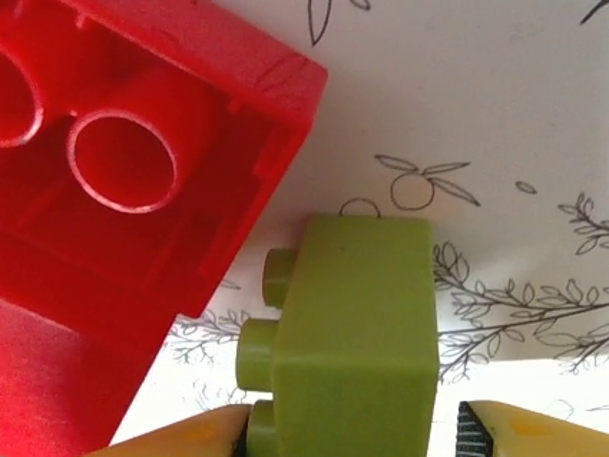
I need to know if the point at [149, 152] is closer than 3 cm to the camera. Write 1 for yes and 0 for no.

0

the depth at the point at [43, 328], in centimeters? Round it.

About 7 cm.

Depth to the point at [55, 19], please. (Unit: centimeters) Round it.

About 6 cm.

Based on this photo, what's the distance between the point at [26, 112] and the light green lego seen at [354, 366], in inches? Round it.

About 2 in.

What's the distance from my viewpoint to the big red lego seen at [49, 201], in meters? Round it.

About 0.07 m.

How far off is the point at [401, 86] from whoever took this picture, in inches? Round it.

About 3 in.

